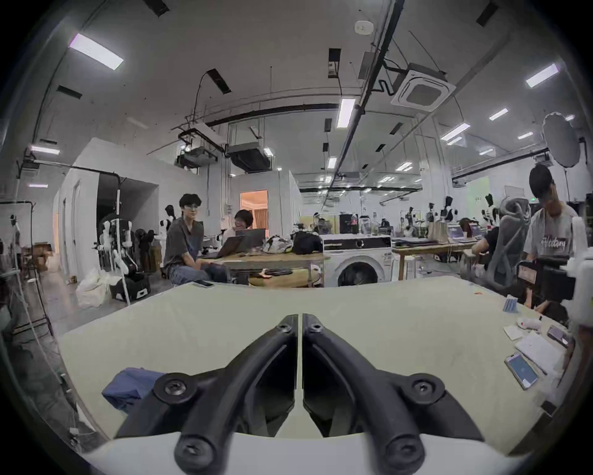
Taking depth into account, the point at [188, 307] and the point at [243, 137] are 7.48 meters apart.
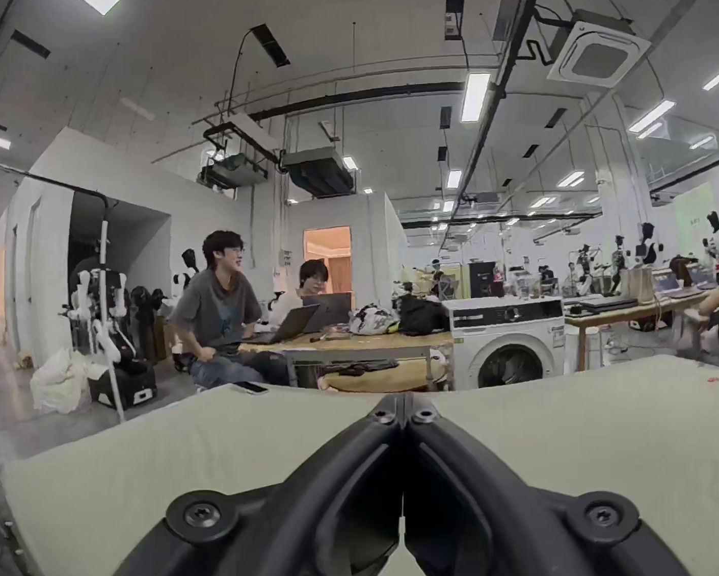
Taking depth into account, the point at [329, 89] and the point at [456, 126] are 3.75 meters apart.
